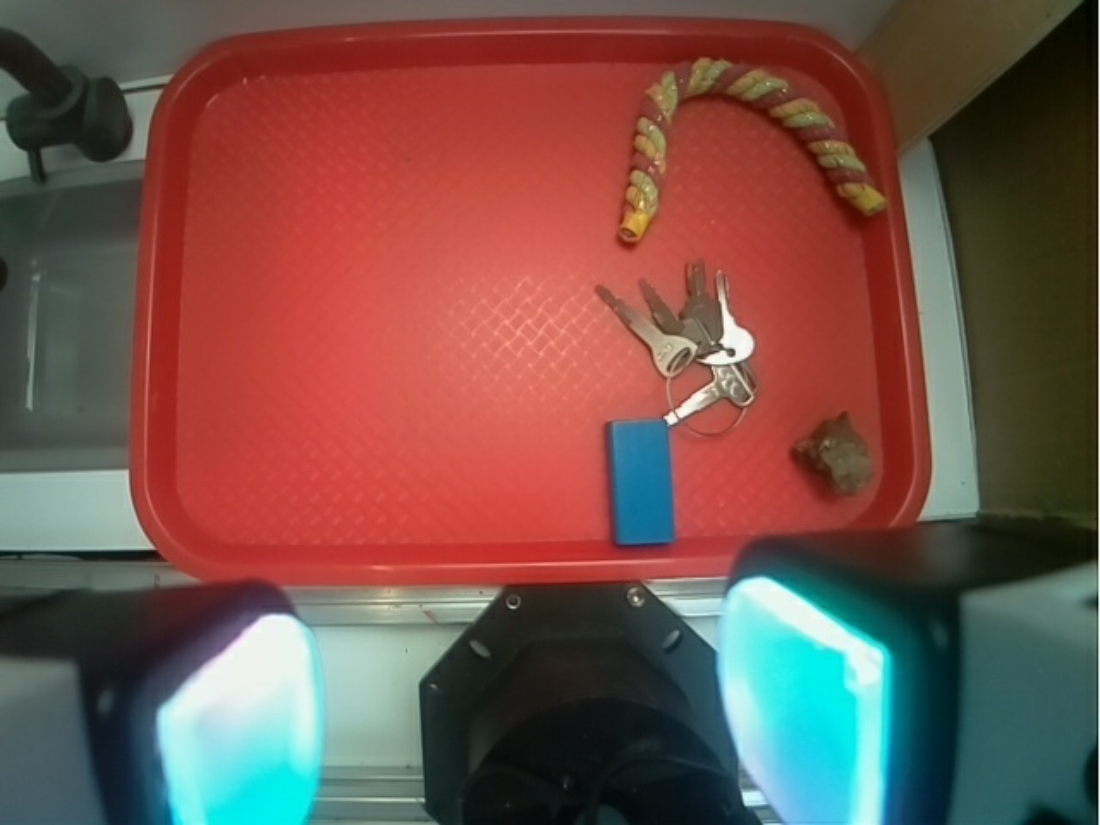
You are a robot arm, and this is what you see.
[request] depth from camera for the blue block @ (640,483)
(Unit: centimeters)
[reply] 28
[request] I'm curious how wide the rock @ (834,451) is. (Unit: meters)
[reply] 0.04
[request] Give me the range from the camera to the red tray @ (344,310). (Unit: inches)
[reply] 12
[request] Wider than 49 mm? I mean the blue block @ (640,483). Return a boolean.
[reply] False
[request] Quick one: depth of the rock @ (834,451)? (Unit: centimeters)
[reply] 26
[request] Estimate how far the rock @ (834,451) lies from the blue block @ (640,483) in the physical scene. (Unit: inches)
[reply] 4
